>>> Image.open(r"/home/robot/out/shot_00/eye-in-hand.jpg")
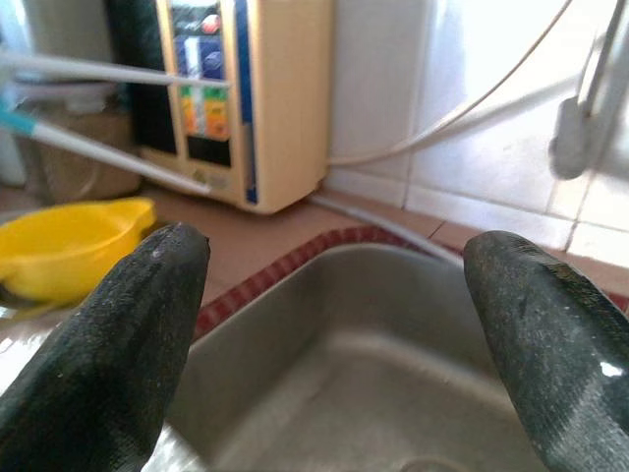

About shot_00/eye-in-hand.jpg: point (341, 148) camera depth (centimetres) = 54.2
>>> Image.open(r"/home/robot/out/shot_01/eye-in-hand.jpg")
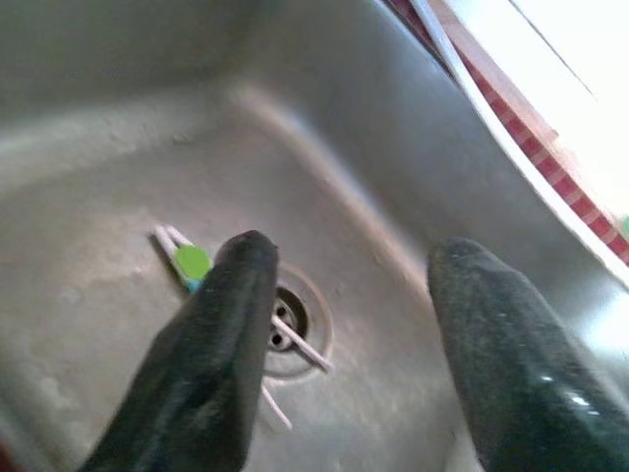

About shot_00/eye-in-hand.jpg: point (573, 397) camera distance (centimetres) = 6.1
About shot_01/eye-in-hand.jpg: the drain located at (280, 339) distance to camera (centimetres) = 30.2
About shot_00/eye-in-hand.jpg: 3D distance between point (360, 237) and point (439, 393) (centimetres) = 19.7
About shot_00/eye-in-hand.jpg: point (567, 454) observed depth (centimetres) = 6.2
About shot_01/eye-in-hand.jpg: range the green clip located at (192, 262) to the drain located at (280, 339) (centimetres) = 8.9
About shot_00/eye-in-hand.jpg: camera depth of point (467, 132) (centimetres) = 44.4
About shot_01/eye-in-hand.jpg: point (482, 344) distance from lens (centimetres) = 6.9
